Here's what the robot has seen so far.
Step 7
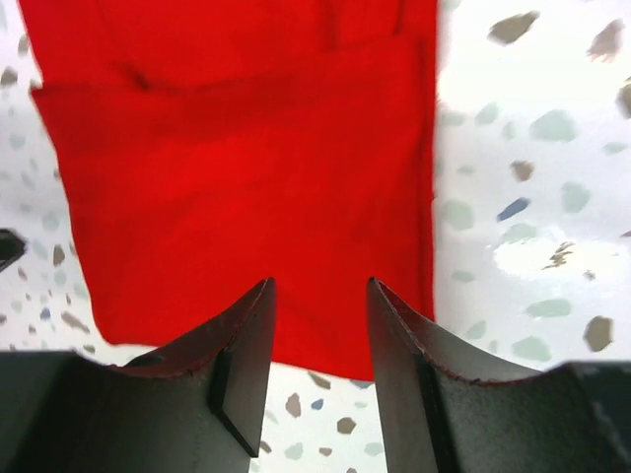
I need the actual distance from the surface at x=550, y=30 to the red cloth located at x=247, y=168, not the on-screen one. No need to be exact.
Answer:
about 16 centimeters
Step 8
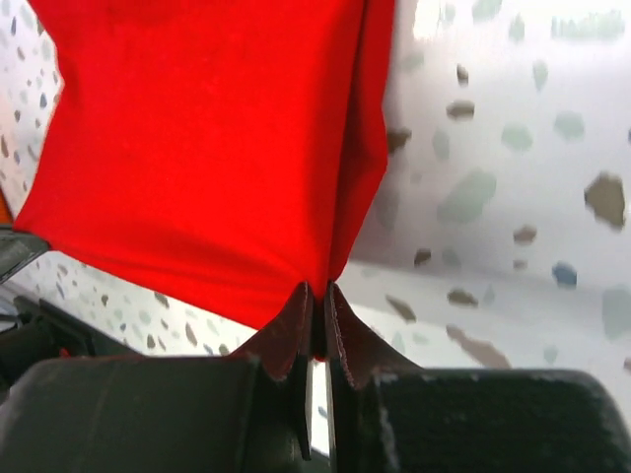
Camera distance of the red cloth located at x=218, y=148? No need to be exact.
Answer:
about 20 centimeters
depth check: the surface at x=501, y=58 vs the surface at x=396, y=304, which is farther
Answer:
the surface at x=396, y=304
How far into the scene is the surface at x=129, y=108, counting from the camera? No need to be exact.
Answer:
about 23 centimeters
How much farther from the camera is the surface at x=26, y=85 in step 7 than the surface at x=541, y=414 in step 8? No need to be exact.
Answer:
24 centimeters
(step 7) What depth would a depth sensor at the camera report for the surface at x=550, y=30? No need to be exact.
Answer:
about 17 centimeters
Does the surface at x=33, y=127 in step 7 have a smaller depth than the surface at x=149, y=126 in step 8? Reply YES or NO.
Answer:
NO
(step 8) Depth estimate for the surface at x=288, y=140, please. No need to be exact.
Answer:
about 18 centimeters
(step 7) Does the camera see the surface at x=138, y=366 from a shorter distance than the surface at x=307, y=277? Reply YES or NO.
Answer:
YES
